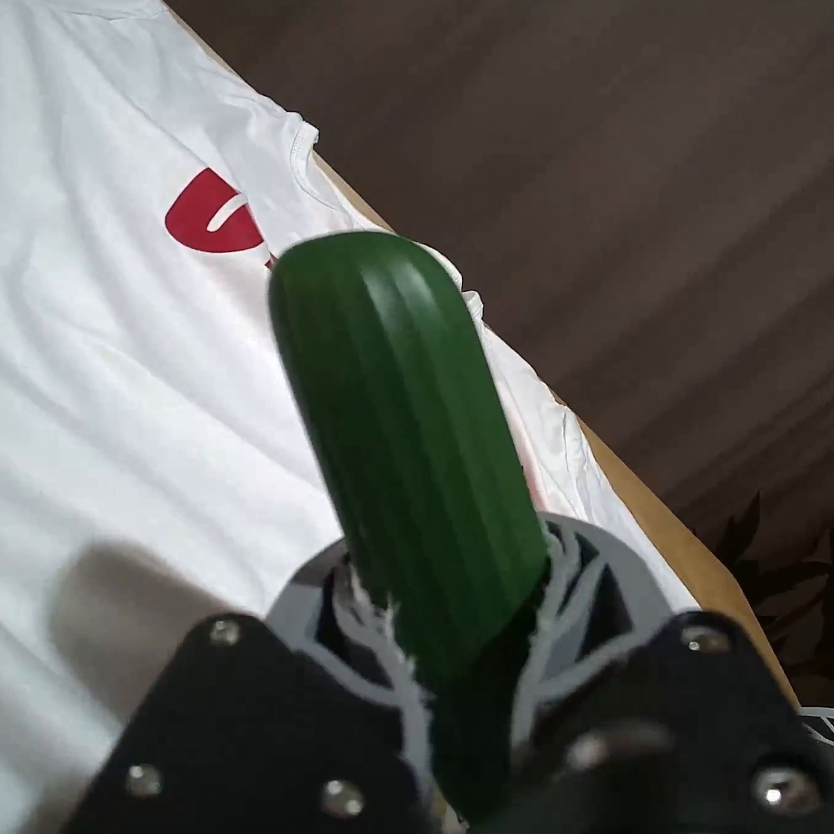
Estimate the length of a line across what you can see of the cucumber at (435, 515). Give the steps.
Actual span ≈ 2.9 cm
Opposite edges: (348, 545), (525, 485)
Apparent span = √((525 − 348)² + (545 − 485)²) = 187 px
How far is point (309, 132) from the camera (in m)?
0.41
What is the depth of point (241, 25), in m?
0.92
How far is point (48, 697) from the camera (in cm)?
9.0
